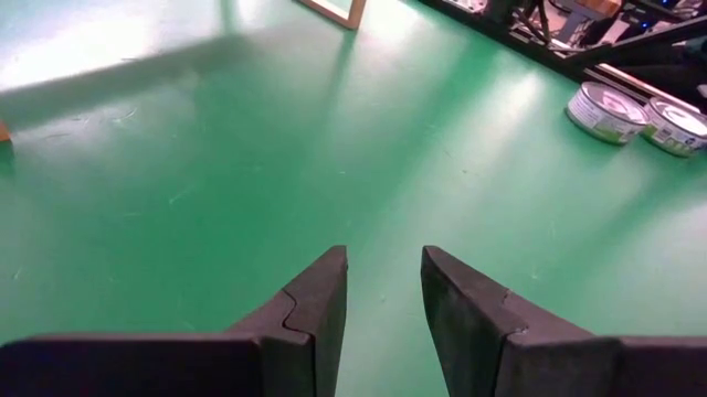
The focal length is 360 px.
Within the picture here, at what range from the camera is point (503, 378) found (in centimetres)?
6.0

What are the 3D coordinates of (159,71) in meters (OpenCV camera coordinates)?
(-0.159, -0.106, 0.286)

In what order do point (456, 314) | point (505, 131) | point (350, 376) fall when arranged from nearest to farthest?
point (456, 314)
point (350, 376)
point (505, 131)

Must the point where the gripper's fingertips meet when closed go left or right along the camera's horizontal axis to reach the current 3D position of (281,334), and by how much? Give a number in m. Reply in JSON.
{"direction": "left", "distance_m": 0.022}

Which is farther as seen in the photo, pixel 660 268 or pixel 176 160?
pixel 660 268

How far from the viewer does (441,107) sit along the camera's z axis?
1.223 ft

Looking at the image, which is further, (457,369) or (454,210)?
(454,210)

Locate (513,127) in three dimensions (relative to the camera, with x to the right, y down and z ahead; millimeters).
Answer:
(170, -81, 386)

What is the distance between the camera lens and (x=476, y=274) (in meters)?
0.083

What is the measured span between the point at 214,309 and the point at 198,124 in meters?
0.145

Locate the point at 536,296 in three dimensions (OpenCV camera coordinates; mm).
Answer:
(118, 62, 232)

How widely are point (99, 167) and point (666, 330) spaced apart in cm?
38.0

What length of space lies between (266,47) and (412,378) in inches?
12.90

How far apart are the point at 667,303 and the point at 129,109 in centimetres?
41.2

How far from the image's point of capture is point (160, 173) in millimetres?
217

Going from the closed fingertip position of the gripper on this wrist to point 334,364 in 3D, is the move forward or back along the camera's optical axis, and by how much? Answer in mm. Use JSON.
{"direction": "back", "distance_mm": 31}

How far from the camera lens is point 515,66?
0.517 meters

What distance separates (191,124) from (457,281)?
0.777 ft

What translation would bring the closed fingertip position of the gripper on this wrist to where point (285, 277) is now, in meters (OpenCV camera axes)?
(-0.048, 0.022, 0.083)

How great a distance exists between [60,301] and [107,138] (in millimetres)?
113

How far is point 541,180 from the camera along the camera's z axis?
1.080 ft

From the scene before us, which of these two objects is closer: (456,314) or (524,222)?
(456,314)

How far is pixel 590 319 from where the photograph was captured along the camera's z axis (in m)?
0.231

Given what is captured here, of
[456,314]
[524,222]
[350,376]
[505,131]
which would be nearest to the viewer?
[456,314]

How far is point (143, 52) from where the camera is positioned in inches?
11.72

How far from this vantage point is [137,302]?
0.536 feet

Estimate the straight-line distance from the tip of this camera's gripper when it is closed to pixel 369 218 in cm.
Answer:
12.9
